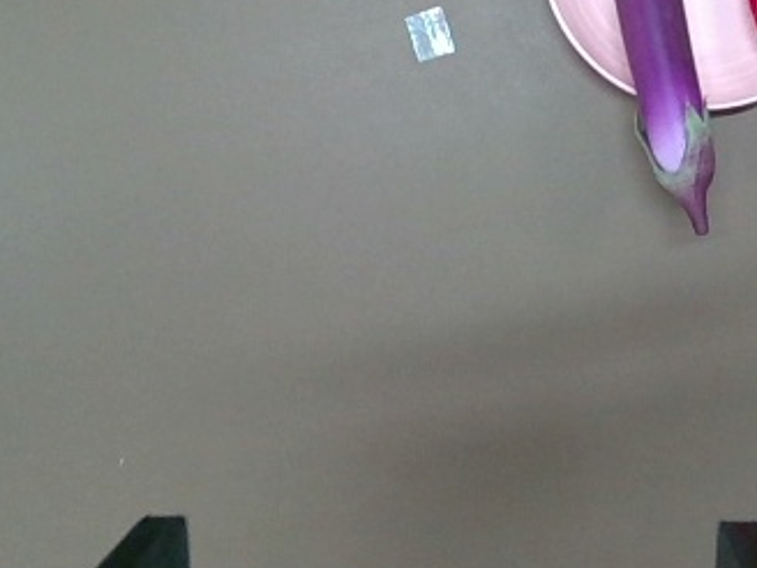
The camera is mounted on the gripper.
jaws-to-purple eggplant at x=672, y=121 translation: 0.098 meters right, 0.076 meters up, 0.340 meters forward
TCP correction for the small pale scrap: 0.042 meters left, 0.131 meters up
remaining stroke from the fingertips to the small pale scrap: 0.415 meters
